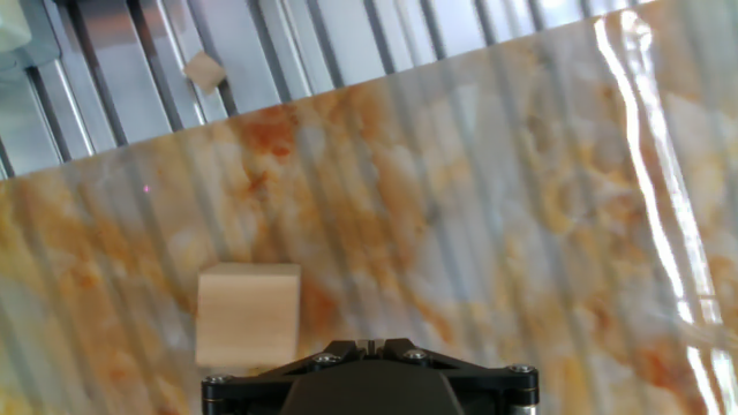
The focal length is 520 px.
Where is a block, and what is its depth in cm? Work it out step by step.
Position in the image: (247, 292)
Opposite edges: (247, 366), (249, 264)
Span in pixels = sqrt((249 - 247)^2 + (366 - 264)^2) = 102 px
True span: about 6.9 cm
Depth = focal length * true span / span in pixels = 520 * 6.9 / 102 = 35.2 cm
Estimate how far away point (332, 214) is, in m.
0.392
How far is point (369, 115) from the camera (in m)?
0.391
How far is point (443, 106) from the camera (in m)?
0.396
